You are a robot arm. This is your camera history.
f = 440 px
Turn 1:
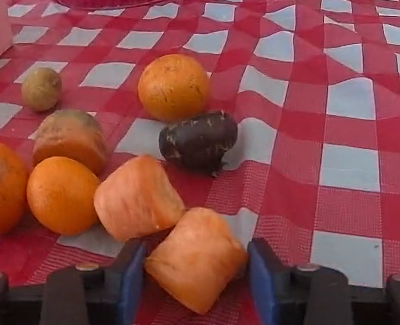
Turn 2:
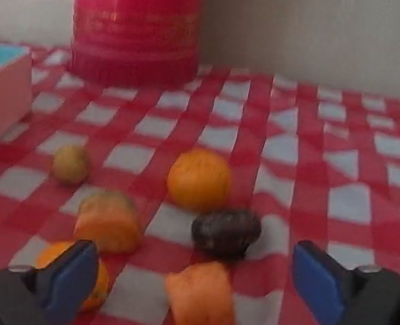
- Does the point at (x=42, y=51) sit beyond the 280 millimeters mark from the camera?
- Yes.
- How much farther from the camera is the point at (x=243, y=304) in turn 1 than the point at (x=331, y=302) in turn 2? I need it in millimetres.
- 52 millimeters.
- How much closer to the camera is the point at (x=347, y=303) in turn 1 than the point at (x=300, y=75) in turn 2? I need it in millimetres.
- 473 millimeters.
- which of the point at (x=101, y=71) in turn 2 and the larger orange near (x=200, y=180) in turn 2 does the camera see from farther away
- The point at (x=101, y=71) in turn 2.
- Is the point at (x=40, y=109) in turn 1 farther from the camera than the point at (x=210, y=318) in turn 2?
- Yes.
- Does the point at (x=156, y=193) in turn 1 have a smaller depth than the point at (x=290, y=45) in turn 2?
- Yes.
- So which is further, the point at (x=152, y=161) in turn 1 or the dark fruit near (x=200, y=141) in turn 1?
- The dark fruit near (x=200, y=141) in turn 1.
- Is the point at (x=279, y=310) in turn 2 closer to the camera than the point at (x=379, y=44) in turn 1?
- Yes.
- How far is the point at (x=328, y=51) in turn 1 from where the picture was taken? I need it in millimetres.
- 304 millimeters.
